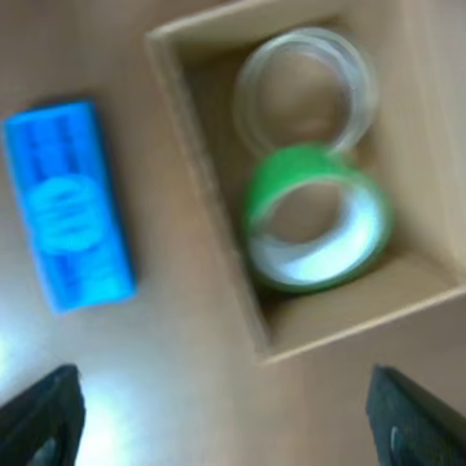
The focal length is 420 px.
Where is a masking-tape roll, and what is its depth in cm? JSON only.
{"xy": [300, 267], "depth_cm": 31.4}
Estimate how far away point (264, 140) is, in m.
0.32
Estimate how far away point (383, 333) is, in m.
0.36
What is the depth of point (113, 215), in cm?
30.6
